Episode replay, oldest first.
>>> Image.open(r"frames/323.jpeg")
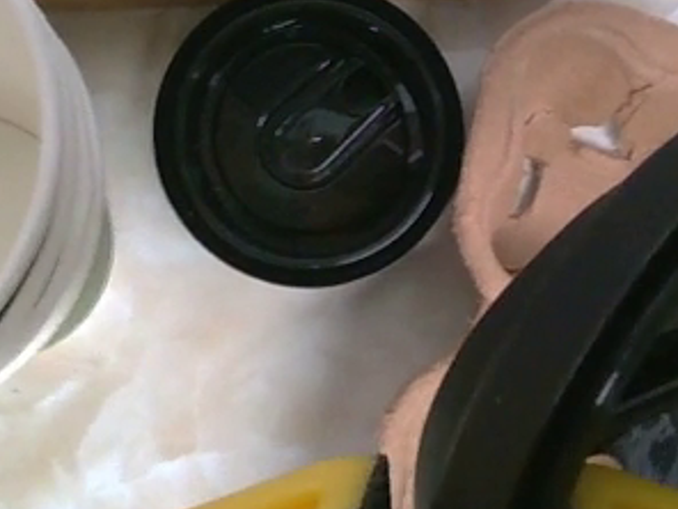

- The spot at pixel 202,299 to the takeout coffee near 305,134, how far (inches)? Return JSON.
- {"result_in": 2.4}
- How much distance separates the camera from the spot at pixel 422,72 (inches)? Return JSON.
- {"result_in": 10.5}
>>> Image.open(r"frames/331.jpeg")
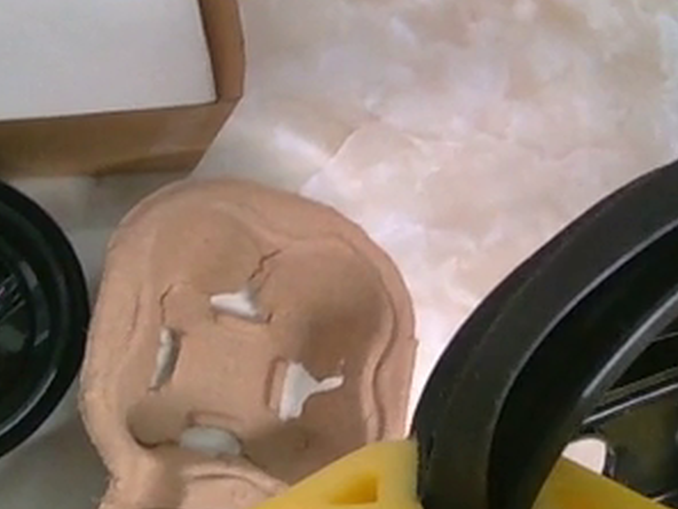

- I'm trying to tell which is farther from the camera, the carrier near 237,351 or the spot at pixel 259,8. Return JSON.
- {"result": "spot at pixel 259,8"}
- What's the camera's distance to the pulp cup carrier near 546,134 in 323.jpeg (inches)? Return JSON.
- {"result_in": 12.1}
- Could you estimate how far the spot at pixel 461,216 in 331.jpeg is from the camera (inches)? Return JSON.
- {"result_in": 15.8}
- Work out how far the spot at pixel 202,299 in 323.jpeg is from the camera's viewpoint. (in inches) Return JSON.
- {"result_in": 11.5}
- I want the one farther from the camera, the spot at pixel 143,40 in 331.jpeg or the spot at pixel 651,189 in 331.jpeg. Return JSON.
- {"result": "spot at pixel 143,40 in 331.jpeg"}
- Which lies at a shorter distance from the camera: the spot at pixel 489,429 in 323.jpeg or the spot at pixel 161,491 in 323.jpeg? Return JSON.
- {"result": "spot at pixel 489,429 in 323.jpeg"}
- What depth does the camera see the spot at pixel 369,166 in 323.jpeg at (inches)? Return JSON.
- {"result_in": 11.0}
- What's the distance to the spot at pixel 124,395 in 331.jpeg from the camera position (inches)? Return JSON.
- {"result_in": 11.5}
